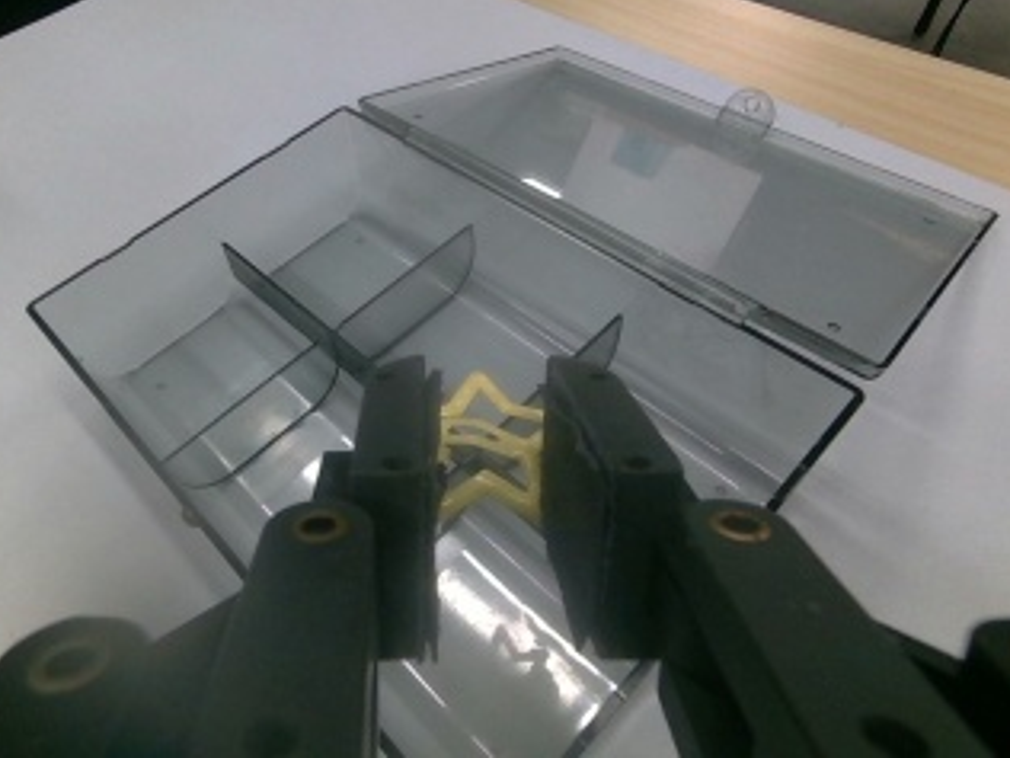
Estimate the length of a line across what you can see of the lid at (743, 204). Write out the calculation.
Actual size ≈ 20.3 cm
Endpoints: (480, 69), (932, 302)
Size in pixels = √((932 − 480)² + (302 − 69)²) = 509 px
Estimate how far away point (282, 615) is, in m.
0.058
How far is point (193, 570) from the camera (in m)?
0.192
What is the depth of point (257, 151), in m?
0.303
